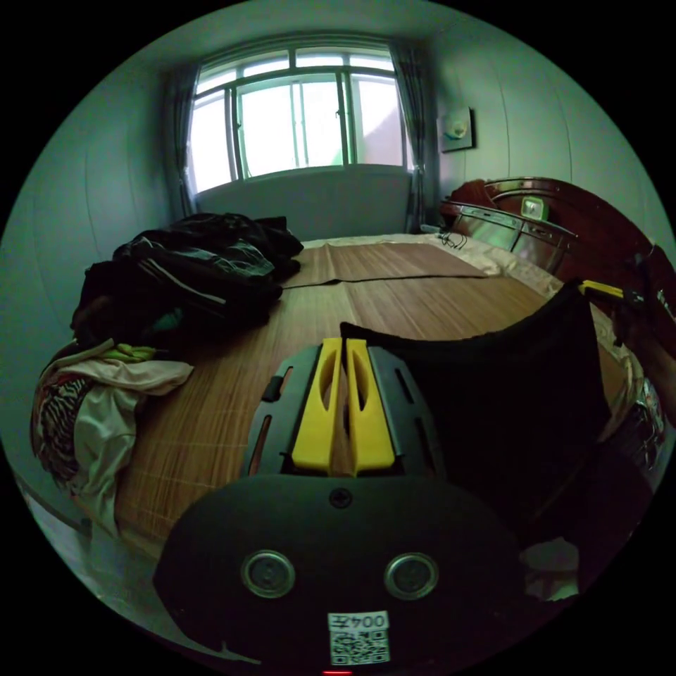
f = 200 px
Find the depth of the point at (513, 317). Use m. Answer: 0.452 metres.
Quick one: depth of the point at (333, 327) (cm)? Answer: 44.9 centimetres.
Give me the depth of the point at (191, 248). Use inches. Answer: 16.9 inches.
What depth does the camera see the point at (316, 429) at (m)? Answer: 0.071 metres.
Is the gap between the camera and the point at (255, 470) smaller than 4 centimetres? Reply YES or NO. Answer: NO.
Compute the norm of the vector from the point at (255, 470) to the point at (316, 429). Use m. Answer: 0.027 metres.
